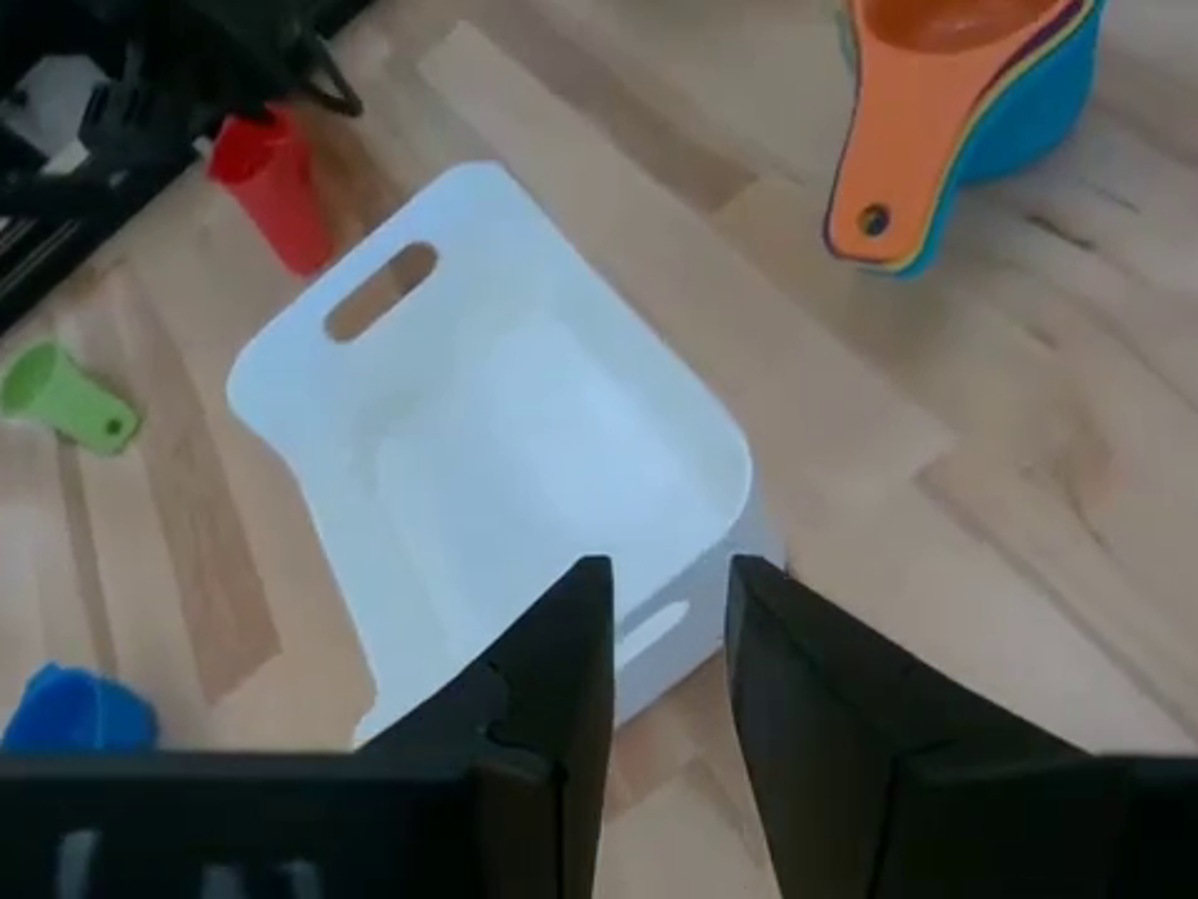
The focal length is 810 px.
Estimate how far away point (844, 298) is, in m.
0.300
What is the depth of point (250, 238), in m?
0.501
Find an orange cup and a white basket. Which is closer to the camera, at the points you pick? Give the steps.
Orange cup: pixel (947, 76), depth ~ 25.0 cm
White basket: pixel (507, 400), depth ~ 34.7 cm
Depths: 25.0 < 34.7
Closer: orange cup
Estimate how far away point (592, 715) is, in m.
0.079
